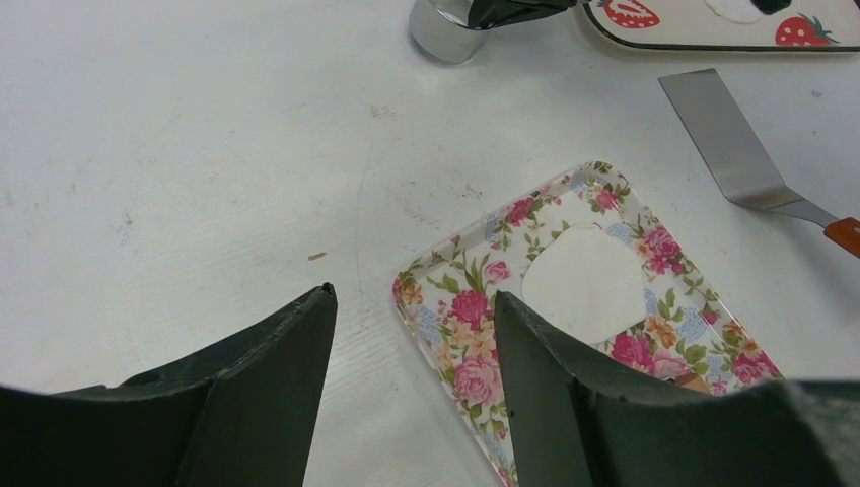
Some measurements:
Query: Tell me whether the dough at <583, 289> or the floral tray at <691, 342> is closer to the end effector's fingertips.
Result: The dough
